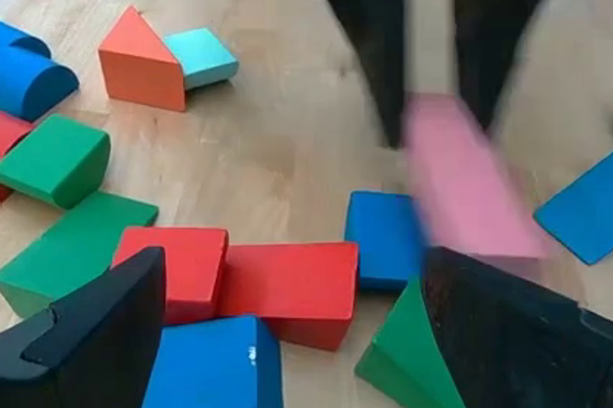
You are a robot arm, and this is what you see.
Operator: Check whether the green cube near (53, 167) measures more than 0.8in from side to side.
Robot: yes
